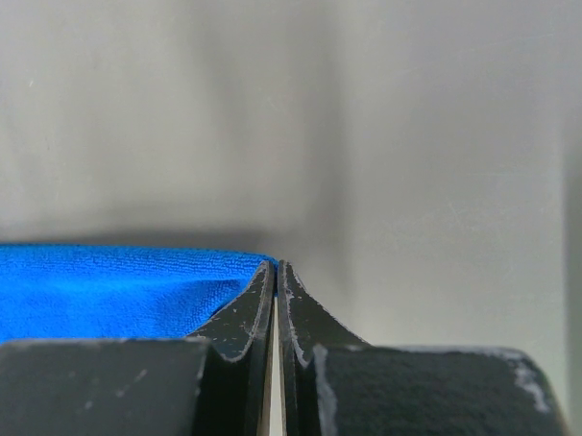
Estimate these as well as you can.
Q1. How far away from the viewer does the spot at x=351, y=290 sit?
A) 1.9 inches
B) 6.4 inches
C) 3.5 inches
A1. B

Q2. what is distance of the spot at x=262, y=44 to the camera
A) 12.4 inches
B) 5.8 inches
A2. B

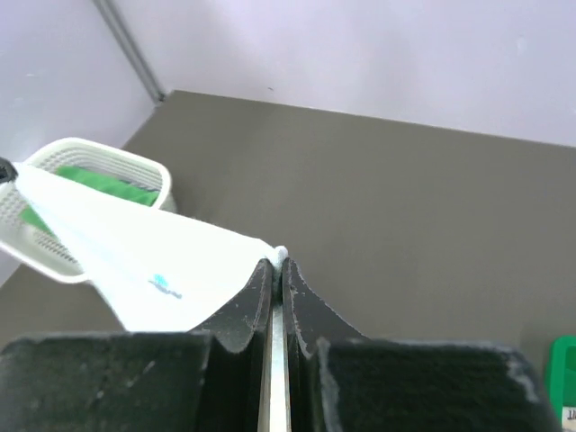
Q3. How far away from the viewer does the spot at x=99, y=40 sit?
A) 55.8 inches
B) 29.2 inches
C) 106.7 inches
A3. B

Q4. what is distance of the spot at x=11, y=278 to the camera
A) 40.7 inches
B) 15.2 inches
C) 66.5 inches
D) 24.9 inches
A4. D

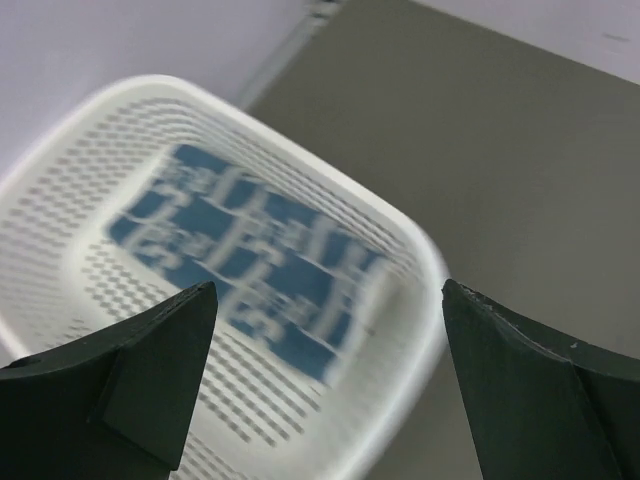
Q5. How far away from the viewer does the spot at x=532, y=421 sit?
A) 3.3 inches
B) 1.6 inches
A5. A

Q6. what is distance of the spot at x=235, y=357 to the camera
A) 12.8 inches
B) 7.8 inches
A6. A

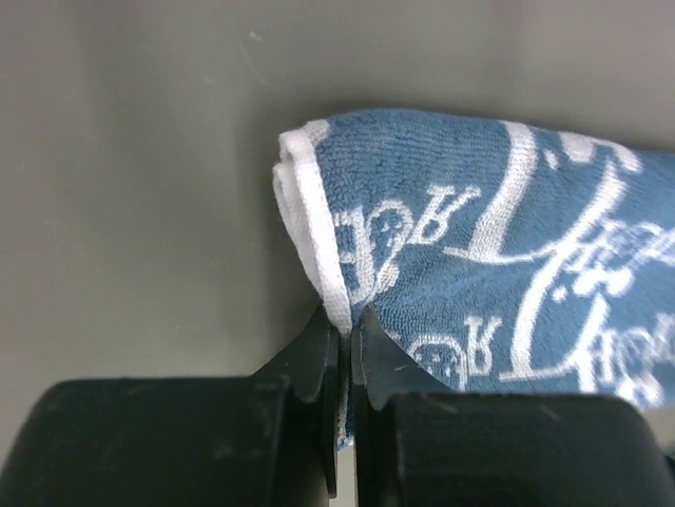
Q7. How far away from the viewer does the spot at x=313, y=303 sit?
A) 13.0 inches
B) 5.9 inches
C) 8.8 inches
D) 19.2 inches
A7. B

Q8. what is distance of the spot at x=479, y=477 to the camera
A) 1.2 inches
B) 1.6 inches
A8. A

